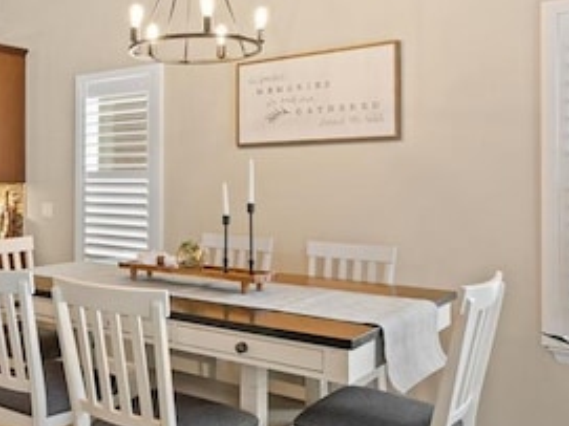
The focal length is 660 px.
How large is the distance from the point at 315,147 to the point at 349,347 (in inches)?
71.5

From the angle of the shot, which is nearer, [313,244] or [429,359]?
[429,359]

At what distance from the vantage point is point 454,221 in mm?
3563

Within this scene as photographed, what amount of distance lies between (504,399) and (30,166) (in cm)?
369

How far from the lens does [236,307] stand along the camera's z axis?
2668mm

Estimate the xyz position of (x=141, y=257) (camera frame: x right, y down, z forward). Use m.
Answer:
(-0.73, 0.23, 3.34)

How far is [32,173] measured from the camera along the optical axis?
515 centimetres

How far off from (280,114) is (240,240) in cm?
78

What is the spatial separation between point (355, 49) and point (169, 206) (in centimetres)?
158

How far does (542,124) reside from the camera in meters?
3.32

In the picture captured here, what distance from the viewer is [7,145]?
5.02m

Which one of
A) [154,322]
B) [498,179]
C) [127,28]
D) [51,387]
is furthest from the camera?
[127,28]

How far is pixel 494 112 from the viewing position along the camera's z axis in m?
3.44

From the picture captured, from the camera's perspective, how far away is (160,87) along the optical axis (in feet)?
14.3

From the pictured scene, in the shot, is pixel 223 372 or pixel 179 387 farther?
pixel 223 372

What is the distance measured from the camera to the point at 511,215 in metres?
3.44

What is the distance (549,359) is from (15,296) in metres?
2.46

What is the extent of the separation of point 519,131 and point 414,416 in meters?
1.53

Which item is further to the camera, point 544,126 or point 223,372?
point 223,372

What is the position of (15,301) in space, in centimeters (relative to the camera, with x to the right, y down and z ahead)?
(-105, 35, 248)

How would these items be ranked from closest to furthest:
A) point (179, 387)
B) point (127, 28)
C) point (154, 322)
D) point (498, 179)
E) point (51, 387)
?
point (154, 322)
point (51, 387)
point (179, 387)
point (498, 179)
point (127, 28)

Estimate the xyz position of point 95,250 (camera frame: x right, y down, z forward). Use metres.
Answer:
(-1.40, 0.28, 4.77)

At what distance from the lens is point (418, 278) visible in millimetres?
3638
